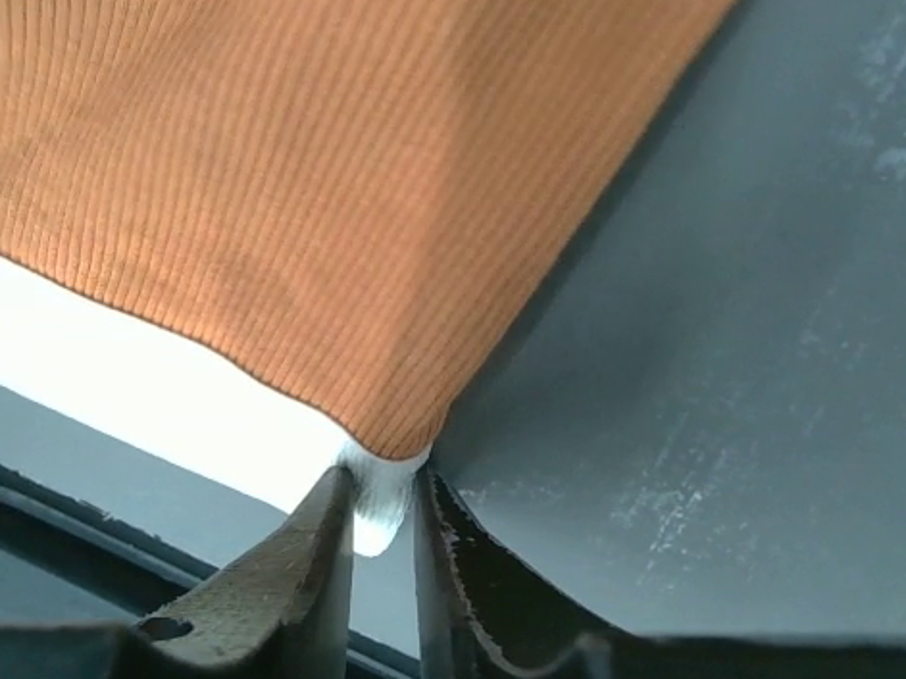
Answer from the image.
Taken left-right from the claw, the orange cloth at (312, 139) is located one centimetre left.
